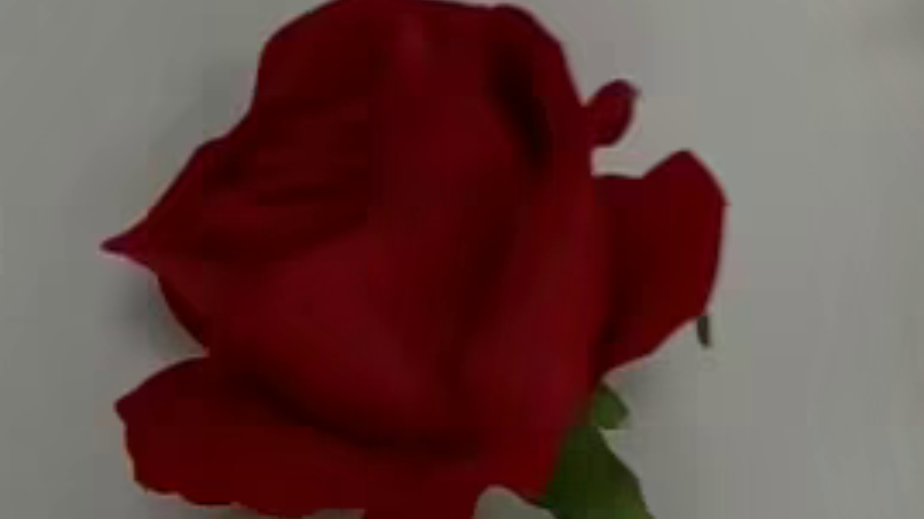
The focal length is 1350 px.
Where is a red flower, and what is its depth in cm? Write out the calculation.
Pixel: (403, 262)
Opposite edges: (227, 502), (569, 72)
Span in the image = sqrt((569 - 227)^2 + (502 - 72)^2) = 549 px
Physical span: about 7.6 cm
Distance = focal length * physical span / span in the image = 1350 * 7.6 / 549 = 18.7 cm
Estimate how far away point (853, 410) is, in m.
0.28
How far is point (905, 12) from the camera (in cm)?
28.9
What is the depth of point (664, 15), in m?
0.26
